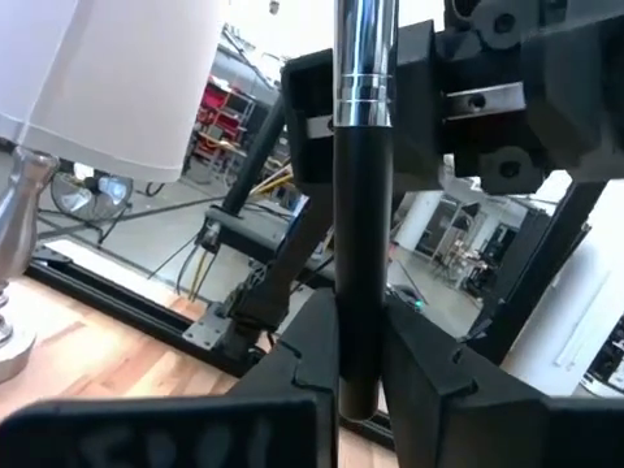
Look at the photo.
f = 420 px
Which sits closer to the camera, the held brush @ 359,234 or point 221,328, in this frame?
(A) point 221,328 (B) the held brush @ 359,234
B

Checking: how far is point 143,247 from my camera right now?
(A) 1431 millimetres (B) 3137 millimetres
B

Quick check: how far is point 143,247 from point 138,294?
(A) 2578 millimetres (B) 1707 millimetres
A

In this picture, how far from the camera is point 241,341?
(A) 692 millimetres (B) 1413 millimetres (C) 339 millimetres
A

From the viewpoint of this shot, is point 98,436 under 20 millimetres away?
(A) No (B) Yes
A

